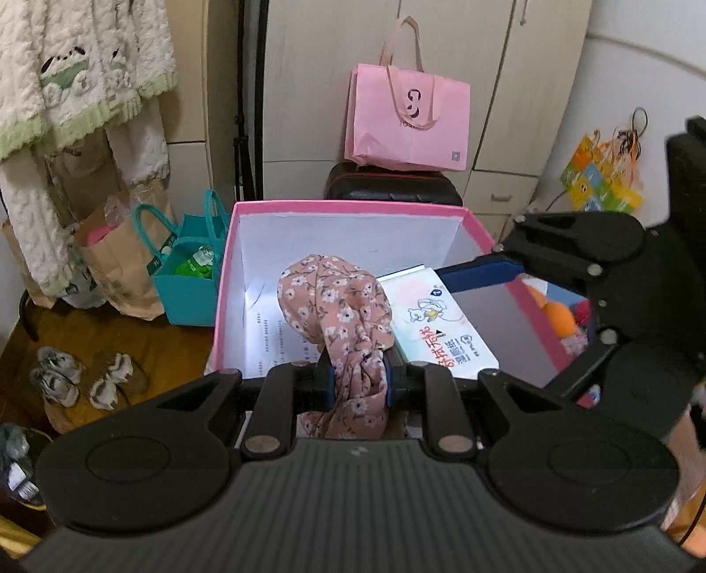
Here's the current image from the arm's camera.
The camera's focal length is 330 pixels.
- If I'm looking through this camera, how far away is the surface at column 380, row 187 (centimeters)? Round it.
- approximately 82 centimeters
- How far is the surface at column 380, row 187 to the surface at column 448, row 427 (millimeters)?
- approximately 792 millimeters
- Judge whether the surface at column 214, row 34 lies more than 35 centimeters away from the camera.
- yes
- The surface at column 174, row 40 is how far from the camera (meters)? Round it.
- approximately 0.65 meters
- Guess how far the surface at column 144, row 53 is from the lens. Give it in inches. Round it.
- approximately 21 inches
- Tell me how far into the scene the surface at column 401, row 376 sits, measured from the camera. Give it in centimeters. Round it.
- approximately 11 centimeters
